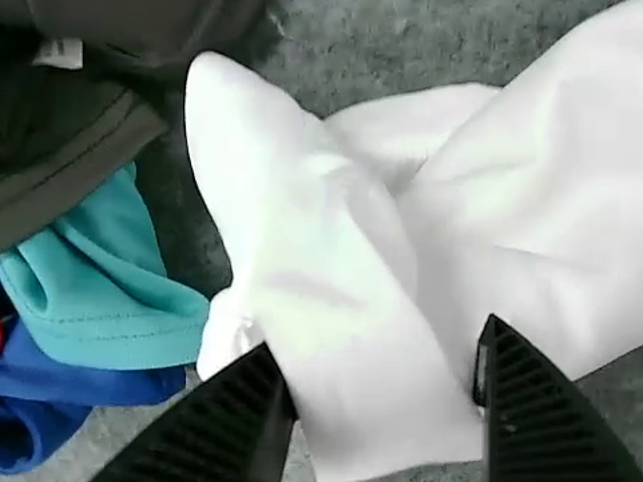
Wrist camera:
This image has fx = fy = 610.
How far would I have to move to get from the spot at pixel [391, 318] to the spot at pixel [540, 455] in a straight line (inches)? No need to be exact.
Answer: 2 inches
Estimate how far the spot at pixel [129, 459] lies from the spot at pixel [380, 107] in the physical scene.
[A] 1 inch [B] 14 inches [C] 6 inches [D] 3 inches
Answer: [C]
I'd like the distance from the camera to the spot at pixel [157, 170].
[A] 19 inches [B] 3 inches [C] 5 inches [D] 10 inches
Answer: [D]
Estimate the camera's range to the spot at pixel [391, 318].
[A] 8 inches [B] 3 inches [C] 5 inches
Answer: [C]
